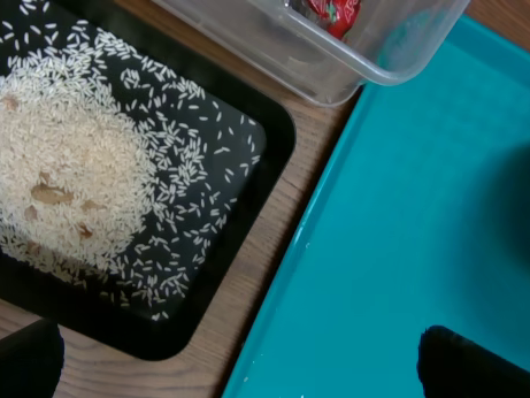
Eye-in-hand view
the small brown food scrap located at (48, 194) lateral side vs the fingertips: left
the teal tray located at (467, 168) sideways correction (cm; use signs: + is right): 17.9
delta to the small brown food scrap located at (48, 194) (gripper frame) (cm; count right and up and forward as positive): (-13.1, -3.1, 15.9)
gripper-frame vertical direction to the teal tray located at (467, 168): down
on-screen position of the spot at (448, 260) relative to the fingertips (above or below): above
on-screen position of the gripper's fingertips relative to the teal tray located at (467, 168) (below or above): below
